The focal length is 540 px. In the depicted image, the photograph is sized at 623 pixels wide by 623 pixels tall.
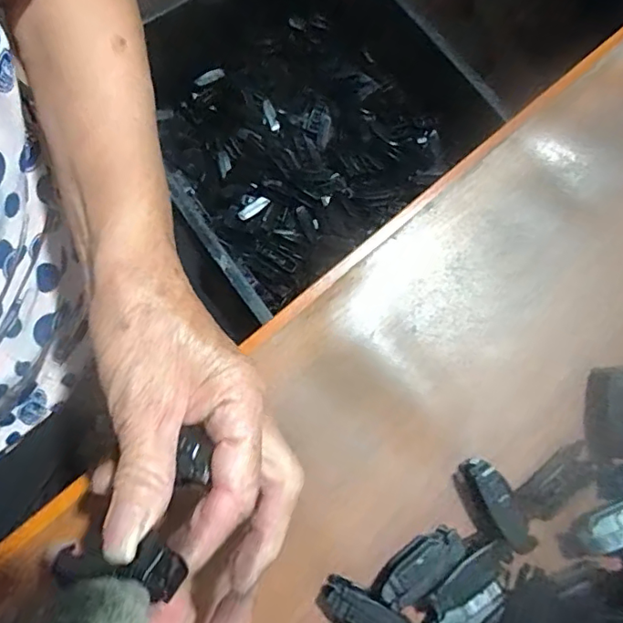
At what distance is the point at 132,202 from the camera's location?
0.236 meters

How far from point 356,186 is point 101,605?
64.3 centimetres

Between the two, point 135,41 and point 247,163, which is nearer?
point 135,41

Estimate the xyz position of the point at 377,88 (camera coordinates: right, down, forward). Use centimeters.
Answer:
(10.0, -33.9, 78.7)

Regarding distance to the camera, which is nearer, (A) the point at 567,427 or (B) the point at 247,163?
(A) the point at 567,427

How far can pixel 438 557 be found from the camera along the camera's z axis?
29.8cm

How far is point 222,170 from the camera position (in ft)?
2.506

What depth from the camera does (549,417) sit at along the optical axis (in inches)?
13.02

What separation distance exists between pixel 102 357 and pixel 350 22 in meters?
0.755

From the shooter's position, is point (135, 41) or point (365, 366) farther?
point (365, 366)

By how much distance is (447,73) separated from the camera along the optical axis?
2.380 feet

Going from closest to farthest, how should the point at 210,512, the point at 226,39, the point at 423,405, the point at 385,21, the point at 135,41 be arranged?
the point at 210,512, the point at 135,41, the point at 423,405, the point at 385,21, the point at 226,39

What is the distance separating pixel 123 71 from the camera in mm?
262

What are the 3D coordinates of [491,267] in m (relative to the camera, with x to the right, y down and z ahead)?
(0.113, -0.029, 0.343)

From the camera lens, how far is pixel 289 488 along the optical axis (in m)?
0.244

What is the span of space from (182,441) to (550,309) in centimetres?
23.8

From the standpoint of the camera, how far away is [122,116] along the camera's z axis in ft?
0.836

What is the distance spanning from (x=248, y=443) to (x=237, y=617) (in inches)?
2.72

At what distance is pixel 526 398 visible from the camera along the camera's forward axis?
1.089ft

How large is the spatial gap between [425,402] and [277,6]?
756mm

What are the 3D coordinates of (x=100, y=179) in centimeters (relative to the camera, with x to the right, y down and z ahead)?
(-9.8, -6.2, 24.2)

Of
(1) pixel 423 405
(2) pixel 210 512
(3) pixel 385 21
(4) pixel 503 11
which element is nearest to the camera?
(2) pixel 210 512

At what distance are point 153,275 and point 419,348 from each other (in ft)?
0.572
